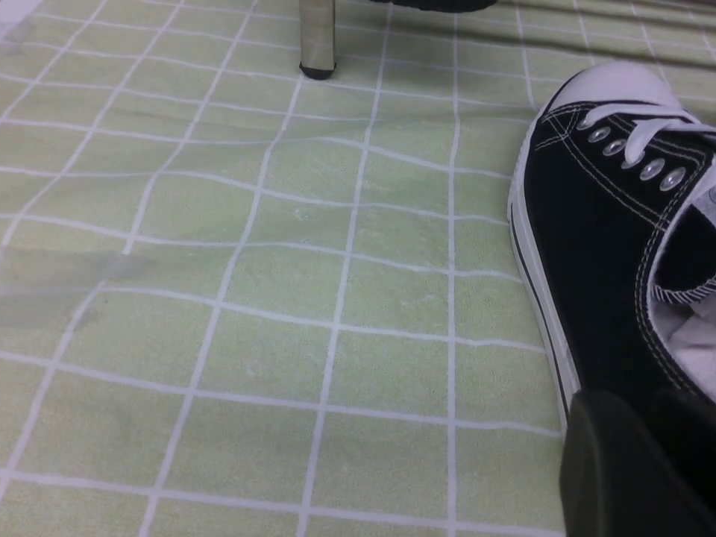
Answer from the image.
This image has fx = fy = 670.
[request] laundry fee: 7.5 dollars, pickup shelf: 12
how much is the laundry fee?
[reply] 7.5 dollars
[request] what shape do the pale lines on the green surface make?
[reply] a grid of squares
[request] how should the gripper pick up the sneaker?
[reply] grip it gently by the collar
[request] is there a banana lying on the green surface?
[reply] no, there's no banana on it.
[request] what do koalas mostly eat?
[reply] koalas mostly eat eucalyptus leaves.
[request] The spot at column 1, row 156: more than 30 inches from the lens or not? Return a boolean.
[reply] false
